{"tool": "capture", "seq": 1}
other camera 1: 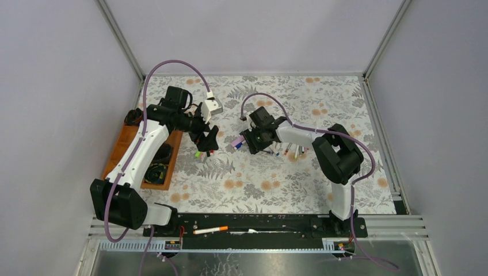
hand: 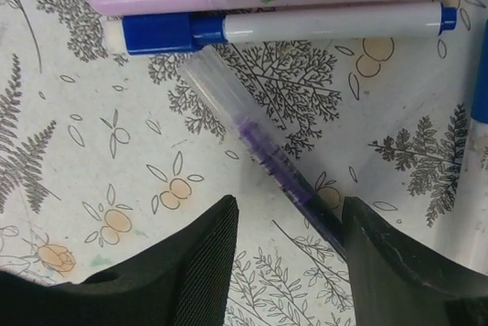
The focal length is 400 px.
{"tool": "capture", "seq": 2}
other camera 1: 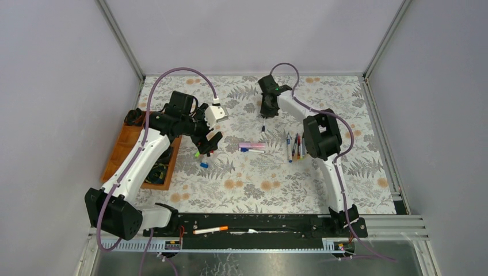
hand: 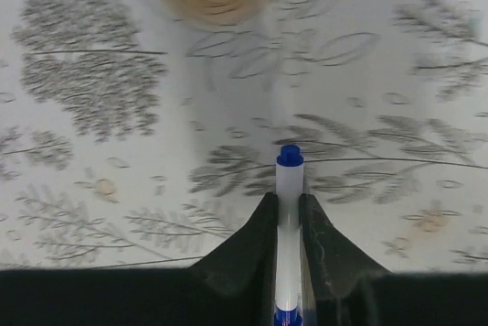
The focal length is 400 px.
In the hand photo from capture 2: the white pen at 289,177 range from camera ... 14 centimetres
